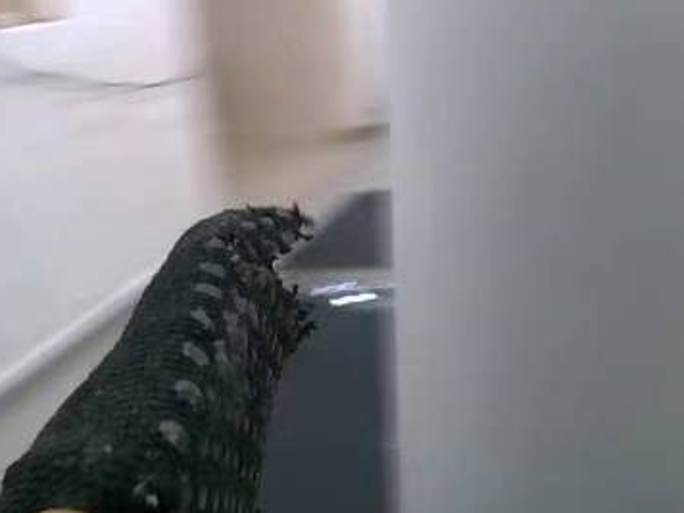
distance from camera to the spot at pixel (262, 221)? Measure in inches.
3.6
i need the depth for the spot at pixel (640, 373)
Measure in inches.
2.1
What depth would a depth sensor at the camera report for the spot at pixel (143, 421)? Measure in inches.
2.5
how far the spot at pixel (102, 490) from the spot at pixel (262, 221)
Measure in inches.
1.5
